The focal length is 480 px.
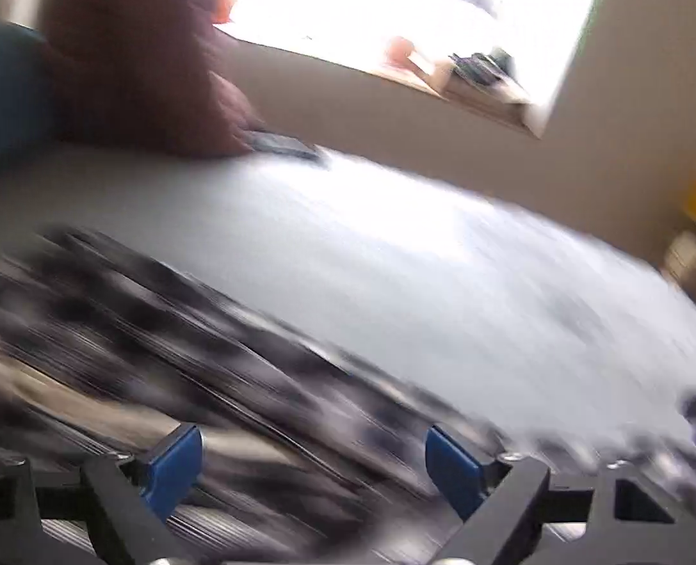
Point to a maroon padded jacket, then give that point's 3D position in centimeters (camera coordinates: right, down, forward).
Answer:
(142, 23), at (-27.7, -37.3, 54.9)

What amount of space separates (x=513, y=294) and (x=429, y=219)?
0.660 feet

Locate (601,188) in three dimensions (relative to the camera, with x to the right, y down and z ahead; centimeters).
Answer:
(89.3, -34.3, 147.5)

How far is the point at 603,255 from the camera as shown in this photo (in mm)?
887

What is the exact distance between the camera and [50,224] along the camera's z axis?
407 millimetres

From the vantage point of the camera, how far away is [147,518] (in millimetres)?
68

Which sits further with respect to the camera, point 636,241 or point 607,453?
point 636,241

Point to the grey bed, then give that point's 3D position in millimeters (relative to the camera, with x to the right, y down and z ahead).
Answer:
(438, 279), at (104, -4, 537)

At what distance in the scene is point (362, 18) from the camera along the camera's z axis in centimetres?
183.5

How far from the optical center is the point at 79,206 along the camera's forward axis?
1.495ft

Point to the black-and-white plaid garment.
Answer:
(129, 344)

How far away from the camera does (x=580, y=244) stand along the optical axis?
0.887m

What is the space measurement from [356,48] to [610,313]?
1527mm

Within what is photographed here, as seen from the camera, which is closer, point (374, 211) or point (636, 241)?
point (374, 211)

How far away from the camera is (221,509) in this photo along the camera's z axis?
223 mm

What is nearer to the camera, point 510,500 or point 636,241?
point 510,500

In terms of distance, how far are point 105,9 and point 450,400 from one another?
27.01 inches

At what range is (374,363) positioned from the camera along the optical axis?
0.364 m

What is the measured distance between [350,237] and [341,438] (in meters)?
0.323

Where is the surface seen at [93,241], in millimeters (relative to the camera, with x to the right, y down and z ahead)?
(-233, -42, 392)
